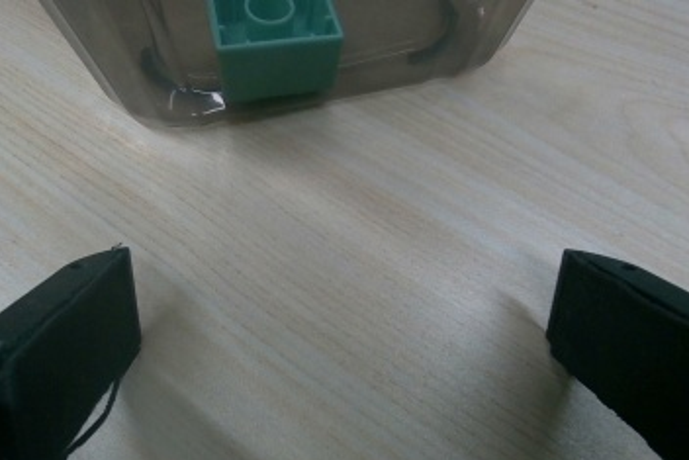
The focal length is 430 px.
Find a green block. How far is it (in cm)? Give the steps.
Pixel: (278, 36)
Edge pixels: (218, 50), (339, 50)
Span in pixels = 339 − 218 = 121 px
True span ≈ 3.0 cm
Distance from the camera = focal length × true span / span in pixels = 430 × 3.0 / 121 = 10.7 cm
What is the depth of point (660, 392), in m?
0.062
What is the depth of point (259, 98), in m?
0.118
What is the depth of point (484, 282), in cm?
10.3
